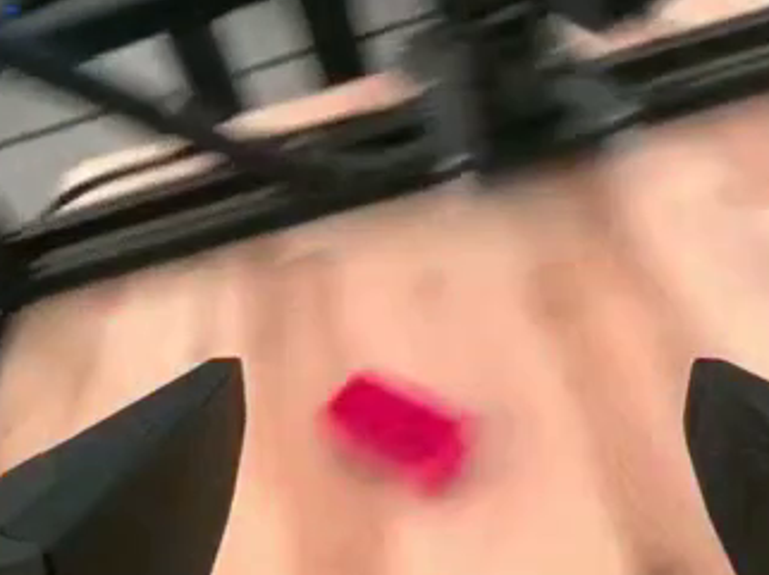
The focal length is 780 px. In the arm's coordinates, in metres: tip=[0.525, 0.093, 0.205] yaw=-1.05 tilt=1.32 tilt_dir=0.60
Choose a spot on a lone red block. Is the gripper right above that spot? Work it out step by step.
Lone red block: pixel (402, 428)
Where the gripper would land: below the picture
Offset right in the picture ≈ -0.058 m
Offset up in the picture ≈ 0.158 m
Picture right, in the arm's axes = (cos(yaw), sin(yaw)) = (cos(-1.05), sin(-1.05)) = (0.498, -0.867)
Picture up, in the arm's axes = (-sin(yaw), cos(yaw)) = (0.867, 0.498)
Move = offset right * picture right + offset up * picture up = -0.058 * (0.498, -0.867) + 0.158 * (0.867, 0.498) = (0.108, 0.129) m
Goal = tip + move = (0.525, 0.093) + (0.108, 0.129) = (0.633, 0.222) m
Distance to move = sqrt(0.108^2 + 0.129^2) = 0.168 m
Lined up (within 0.02 m)? 0.168 >= 0.02, so no
